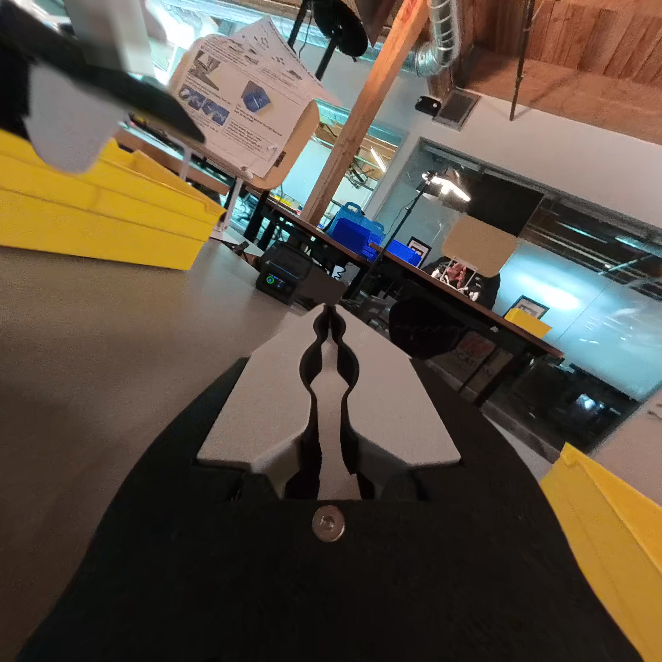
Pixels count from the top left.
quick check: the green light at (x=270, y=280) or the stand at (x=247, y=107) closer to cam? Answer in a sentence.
The green light is closer to the camera.

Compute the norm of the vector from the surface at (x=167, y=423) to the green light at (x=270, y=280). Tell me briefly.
roughly 351 mm

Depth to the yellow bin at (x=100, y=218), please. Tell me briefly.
Estimated at 275 mm.

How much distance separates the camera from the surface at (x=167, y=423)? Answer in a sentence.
The camera is 179 mm from the surface at (x=167, y=423).

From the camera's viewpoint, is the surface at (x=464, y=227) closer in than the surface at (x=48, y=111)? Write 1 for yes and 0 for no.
0

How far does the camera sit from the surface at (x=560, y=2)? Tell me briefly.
Estimated at 2440 mm.

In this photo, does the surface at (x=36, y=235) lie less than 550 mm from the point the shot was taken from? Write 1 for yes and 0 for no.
1

